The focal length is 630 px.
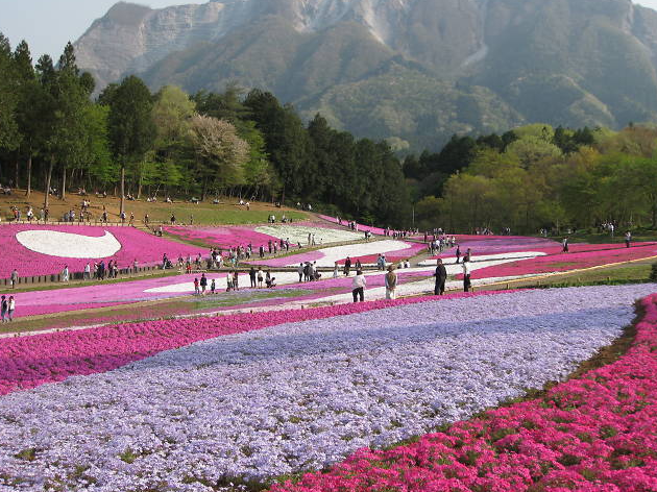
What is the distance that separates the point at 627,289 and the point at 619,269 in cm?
889

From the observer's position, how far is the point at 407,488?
357 inches

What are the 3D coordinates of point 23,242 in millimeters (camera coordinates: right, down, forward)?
(-23821, -296, 49913)

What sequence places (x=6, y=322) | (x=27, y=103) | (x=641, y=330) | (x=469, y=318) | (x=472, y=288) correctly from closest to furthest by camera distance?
(x=641, y=330), (x=469, y=318), (x=6, y=322), (x=472, y=288), (x=27, y=103)

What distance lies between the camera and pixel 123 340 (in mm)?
22292

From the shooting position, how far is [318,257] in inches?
2429

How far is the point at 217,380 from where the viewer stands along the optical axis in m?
15.2

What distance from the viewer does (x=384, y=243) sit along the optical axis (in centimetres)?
7883

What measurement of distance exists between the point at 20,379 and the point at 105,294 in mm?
22411

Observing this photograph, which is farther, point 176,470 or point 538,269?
point 538,269

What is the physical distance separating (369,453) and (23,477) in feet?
17.1

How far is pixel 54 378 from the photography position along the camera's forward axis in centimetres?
1705

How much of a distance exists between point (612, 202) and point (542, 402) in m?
71.3

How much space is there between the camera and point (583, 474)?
9316mm

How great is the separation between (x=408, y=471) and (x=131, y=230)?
186ft

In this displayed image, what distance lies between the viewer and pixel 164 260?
2024 inches

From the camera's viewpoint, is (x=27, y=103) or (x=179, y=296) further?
(x=27, y=103)

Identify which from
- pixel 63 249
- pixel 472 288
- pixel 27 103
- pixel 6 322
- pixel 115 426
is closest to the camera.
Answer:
pixel 115 426

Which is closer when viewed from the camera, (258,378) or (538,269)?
(258,378)

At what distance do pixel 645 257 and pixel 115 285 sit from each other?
35.6 m

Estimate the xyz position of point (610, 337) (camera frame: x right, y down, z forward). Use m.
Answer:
(8.32, 2.69, 18.55)

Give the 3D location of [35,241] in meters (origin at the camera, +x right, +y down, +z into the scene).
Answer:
(-23.28, -0.38, 50.84)

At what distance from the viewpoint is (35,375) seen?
685 inches
